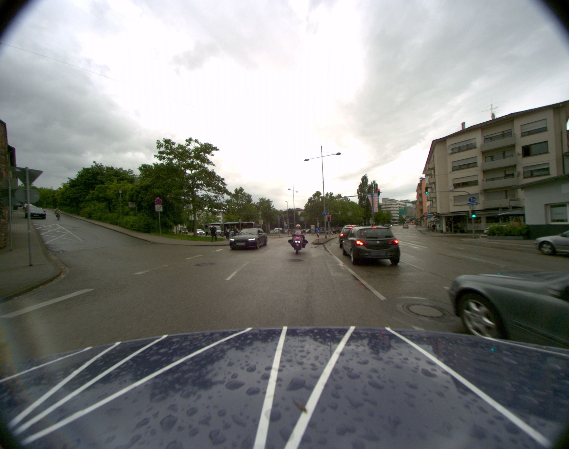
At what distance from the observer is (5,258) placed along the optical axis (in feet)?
31.7

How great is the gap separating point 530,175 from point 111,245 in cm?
4796

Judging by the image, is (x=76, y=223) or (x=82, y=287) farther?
(x=76, y=223)

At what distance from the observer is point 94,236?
17.8 metres

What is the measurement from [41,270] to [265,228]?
5609cm

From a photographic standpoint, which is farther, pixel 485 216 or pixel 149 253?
pixel 485 216

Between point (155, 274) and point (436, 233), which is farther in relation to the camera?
point (436, 233)

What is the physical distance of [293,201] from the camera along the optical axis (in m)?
46.6

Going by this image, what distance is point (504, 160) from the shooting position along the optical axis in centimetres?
2827

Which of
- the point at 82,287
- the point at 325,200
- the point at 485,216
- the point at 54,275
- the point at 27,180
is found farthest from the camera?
the point at 325,200

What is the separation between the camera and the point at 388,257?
277 inches

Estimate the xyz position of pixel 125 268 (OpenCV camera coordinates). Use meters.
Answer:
(-6.51, 1.69, 8.12)

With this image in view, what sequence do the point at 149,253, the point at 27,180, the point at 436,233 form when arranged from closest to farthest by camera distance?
1. the point at 27,180
2. the point at 149,253
3. the point at 436,233

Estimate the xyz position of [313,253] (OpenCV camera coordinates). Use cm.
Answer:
(169, 165, 1221)

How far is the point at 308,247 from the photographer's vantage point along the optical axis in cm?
1582

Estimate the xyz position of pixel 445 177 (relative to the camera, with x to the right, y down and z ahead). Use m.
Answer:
(27.32, -8.36, 34.07)

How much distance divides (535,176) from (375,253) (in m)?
36.7

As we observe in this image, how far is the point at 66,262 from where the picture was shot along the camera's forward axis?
9.30 m

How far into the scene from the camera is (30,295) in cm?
487

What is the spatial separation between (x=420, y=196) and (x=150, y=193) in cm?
8522

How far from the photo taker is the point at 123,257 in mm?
10584

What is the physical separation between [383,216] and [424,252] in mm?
64163

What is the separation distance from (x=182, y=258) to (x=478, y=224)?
41198 mm
